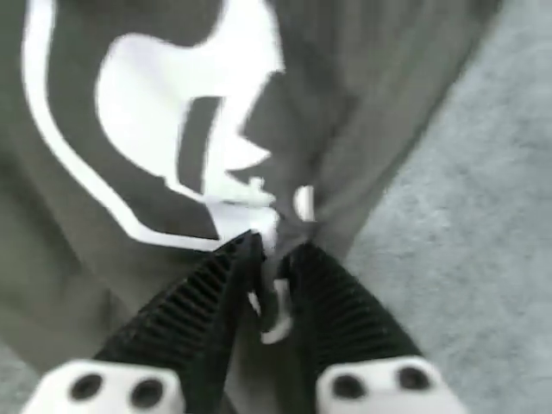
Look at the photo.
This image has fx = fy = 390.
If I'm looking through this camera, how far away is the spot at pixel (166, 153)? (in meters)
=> 0.107 m
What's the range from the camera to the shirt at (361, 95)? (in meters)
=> 0.102 m
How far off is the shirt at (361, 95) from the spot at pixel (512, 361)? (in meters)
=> 0.117 m
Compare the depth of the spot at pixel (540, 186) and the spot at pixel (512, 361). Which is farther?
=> The spot at pixel (512, 361)
